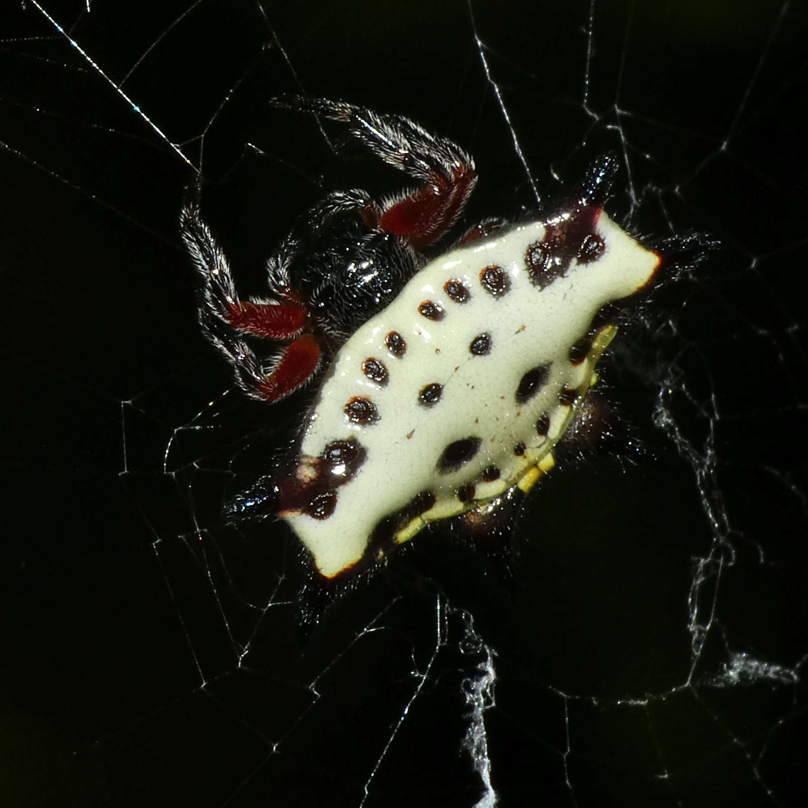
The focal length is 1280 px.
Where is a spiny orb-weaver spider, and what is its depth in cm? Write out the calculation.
Position in the image: (420, 344)
Opposite edges: (230, 514), (614, 170)
Span in pixels = √((614 - 230)² + (514 - 170)²) = 516 px
Real span ≈ 1.0 cm
Distance from the camera = focal length · real span / span in pixels = 1280 · 1.0 / 516 = 2.5 cm
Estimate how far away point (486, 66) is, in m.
0.030
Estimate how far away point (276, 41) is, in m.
0.027
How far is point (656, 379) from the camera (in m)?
0.033
